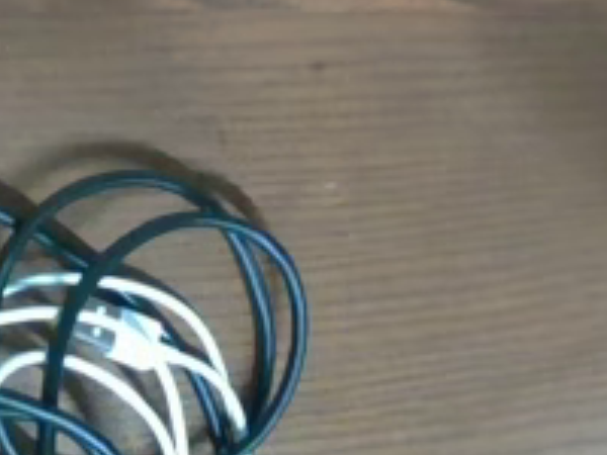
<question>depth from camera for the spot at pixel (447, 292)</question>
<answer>Approx. 32.9 cm.</answer>
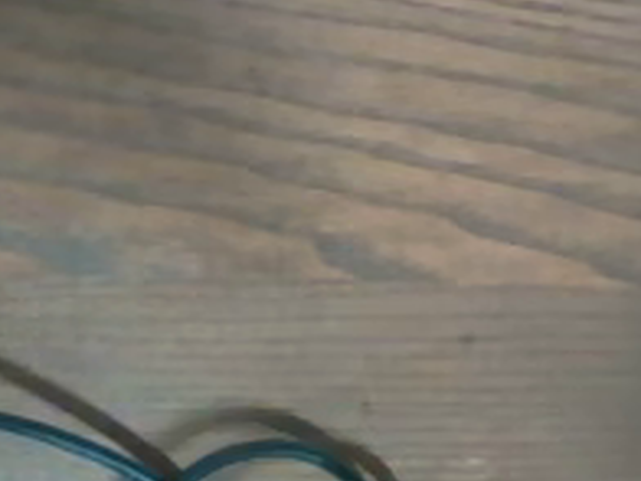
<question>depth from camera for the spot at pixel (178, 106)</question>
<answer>Approx. 29.5 cm.</answer>
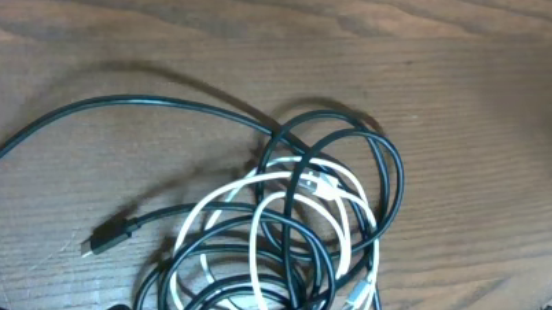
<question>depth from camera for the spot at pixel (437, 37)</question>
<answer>Approx. 29.3 cm.</answer>
